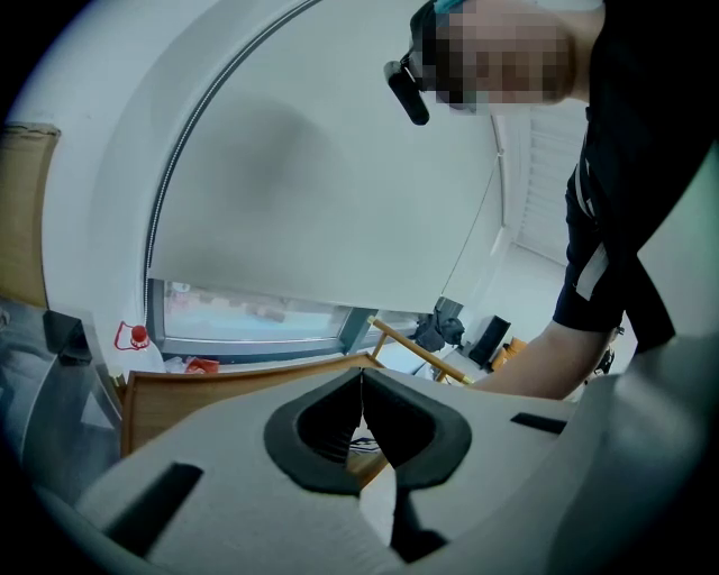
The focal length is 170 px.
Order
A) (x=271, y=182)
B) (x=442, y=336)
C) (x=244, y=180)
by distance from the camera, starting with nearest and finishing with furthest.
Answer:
1. (x=244, y=180)
2. (x=271, y=182)
3. (x=442, y=336)

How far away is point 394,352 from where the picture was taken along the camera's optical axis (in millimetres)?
1293

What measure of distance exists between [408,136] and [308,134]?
41.1cm

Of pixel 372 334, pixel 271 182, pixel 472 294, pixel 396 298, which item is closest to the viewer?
pixel 271 182

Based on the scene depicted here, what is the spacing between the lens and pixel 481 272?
8.733ft

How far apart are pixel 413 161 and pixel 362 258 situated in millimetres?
464

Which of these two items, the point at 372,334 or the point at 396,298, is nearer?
the point at 396,298

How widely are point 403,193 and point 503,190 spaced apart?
2.475 m

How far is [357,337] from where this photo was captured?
948 mm

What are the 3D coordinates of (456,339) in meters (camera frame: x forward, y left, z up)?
(2.141, -1.352, -0.802)

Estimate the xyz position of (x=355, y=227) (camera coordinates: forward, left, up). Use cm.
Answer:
(55.8, 1.6, 18.8)

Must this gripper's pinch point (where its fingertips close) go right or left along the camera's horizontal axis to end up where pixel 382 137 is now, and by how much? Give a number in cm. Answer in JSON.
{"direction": "right", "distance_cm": 6.6}

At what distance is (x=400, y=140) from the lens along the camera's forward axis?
1.675ft

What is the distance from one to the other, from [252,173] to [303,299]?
1.264 feet

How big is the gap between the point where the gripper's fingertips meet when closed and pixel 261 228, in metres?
0.410

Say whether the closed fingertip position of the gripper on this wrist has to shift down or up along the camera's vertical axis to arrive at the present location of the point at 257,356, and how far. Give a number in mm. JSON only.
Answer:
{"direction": "down", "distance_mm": 250}

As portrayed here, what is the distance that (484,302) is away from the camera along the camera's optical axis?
128.64 inches

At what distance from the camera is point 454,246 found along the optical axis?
122.3 cm

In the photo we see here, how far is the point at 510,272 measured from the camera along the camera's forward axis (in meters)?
3.075

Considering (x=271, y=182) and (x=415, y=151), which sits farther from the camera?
(x=415, y=151)

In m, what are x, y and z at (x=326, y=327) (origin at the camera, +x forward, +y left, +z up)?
(1.030, 0.212, -0.278)

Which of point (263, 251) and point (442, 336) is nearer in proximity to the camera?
point (263, 251)

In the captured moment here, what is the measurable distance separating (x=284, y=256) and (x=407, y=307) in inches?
33.48

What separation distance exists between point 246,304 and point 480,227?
2.190 meters

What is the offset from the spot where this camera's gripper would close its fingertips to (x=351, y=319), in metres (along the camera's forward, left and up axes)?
(0.888, 0.064, -0.165)

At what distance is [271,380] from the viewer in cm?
31.7

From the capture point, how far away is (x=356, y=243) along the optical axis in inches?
23.23
